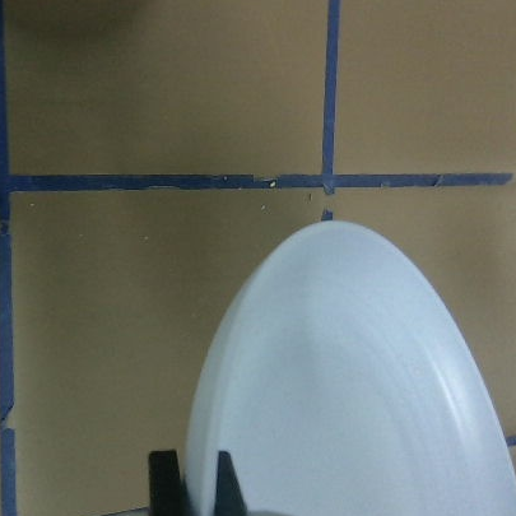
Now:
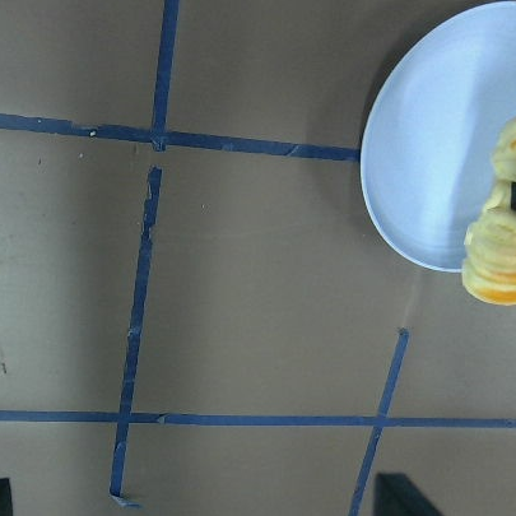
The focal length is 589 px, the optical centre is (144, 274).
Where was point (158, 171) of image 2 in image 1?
[330, 213]
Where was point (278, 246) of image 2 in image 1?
[436, 274]
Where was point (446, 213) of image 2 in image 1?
out of view
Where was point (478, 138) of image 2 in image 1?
out of view
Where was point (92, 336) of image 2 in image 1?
hidden
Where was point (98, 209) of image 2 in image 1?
hidden
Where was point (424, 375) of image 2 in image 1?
out of view
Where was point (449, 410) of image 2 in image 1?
out of view
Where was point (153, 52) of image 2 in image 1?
[319, 102]
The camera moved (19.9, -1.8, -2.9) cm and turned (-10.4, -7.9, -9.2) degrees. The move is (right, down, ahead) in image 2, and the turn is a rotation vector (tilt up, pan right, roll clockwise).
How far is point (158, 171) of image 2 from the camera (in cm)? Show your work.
In image 1: (330, 213)
Lens distortion: small
With the camera's turn undone = (330, 213) rotated by (10.4, 7.9, 9.2) degrees = (449, 136)
Disparity in x = 449 - 158 = 291 px
Pixels from centre = 449 - 144 = 305 px
Depth = (focal length · move right - pixels from centre · move ahead) / disparity = (589 · 19.9 - 305 · (-2.9)) / 291 = (11721.1 - (-884.5)) / 291 = 12605.6 / 291 = 43.3 cm
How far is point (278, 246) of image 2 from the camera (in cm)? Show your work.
In image 1: (436, 274)
Lens distortion: small
With the camera's turn undone = (436, 274) rotated by (10.4, 7.9, 9.2) degrees = (553, 220)
Disparity in x = 553 - 278 = 275 px
Pixels from centre = 553 - 144 = 409 px
Depth = (focal length · move right - pixels from centre · move ahead) / disparity = (589 · 19.9 - 409 · (-2.9)) / 275 = (11721.1 - (-1186.1)) / 275 = 12907.2 / 275 = 46.9 cm
